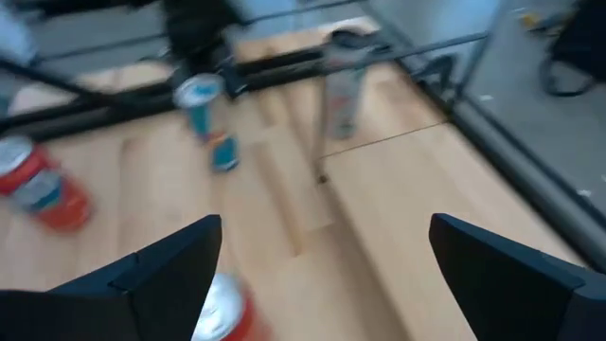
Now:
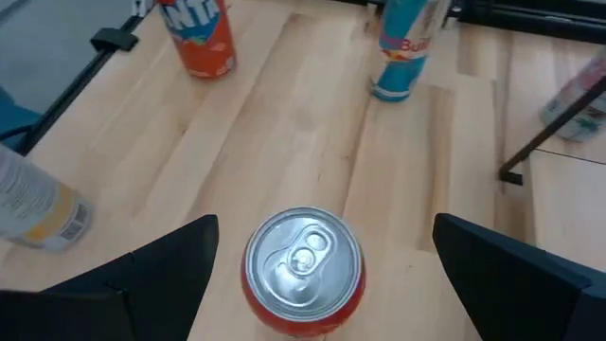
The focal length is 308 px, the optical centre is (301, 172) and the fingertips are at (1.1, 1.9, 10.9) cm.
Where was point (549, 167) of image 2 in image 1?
[335, 164]
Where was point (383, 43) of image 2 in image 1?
[200, 136]
